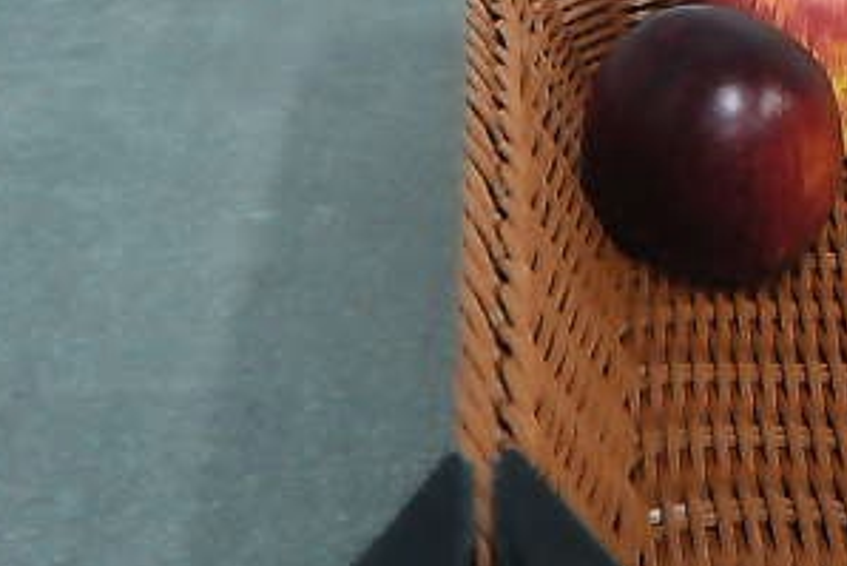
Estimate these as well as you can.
### Suppose a camera move to centre the dark red-purple fruit at (711, 123) is too large. Which side of centre will the dark red-purple fruit at (711, 123) end up on, right or left?
A) left
B) right
A) left

### Hit the dark red-purple fruit at (711, 123) sideways toward the nearest side edge of the frame. Which way is that, left or right?
A) left
B) right
B) right

